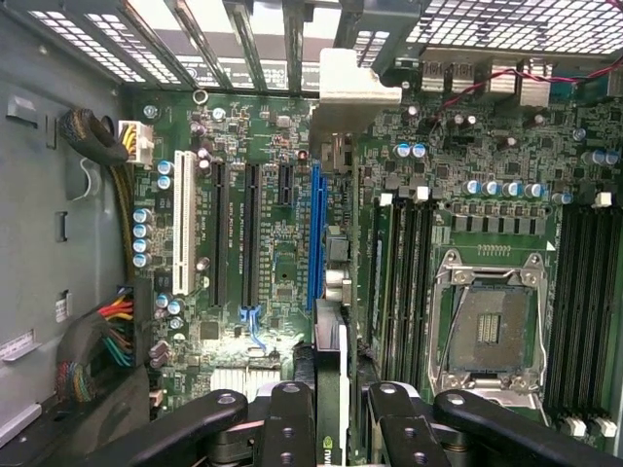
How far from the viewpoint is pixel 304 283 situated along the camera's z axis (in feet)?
0.808

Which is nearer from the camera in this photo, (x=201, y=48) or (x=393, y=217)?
(x=201, y=48)

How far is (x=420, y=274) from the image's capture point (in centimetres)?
24.6

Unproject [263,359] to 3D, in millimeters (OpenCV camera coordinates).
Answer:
(-31, 79, 249)

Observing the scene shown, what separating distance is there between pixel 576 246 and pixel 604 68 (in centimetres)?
10.8

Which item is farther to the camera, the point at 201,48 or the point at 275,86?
the point at 275,86

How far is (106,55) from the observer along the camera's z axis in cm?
18.0

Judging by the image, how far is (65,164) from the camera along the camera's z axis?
18.2cm

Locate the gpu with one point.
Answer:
[332,355]

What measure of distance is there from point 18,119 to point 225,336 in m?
0.159

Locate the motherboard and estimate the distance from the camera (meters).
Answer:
[273,282], 0.245 meters

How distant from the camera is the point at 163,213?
23.7cm

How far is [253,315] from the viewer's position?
9.28 inches

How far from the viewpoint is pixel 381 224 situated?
9.10 inches

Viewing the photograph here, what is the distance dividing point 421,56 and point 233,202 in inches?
5.46

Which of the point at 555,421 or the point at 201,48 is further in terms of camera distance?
the point at 555,421

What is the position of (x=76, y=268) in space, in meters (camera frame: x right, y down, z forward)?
(-0.120, 0.015, 0.194)

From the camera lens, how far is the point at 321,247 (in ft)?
0.794

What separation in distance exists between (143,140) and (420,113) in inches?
6.54
